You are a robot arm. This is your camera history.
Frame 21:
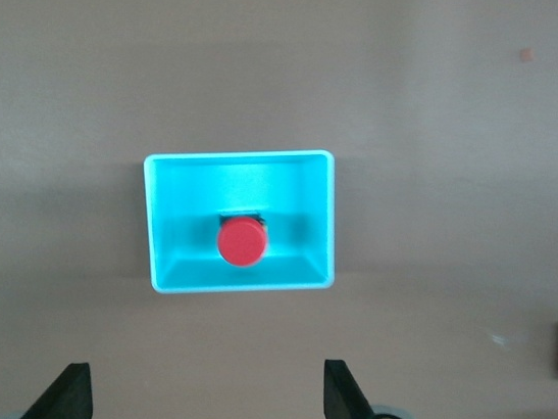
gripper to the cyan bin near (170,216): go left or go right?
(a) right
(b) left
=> b
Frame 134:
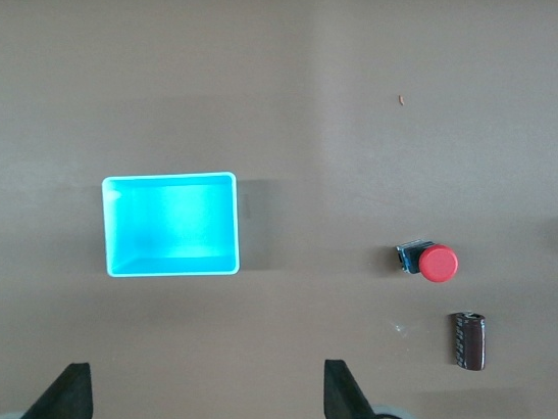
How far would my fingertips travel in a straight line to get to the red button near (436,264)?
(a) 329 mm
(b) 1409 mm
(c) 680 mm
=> a
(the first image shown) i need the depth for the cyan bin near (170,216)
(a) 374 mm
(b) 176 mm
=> a
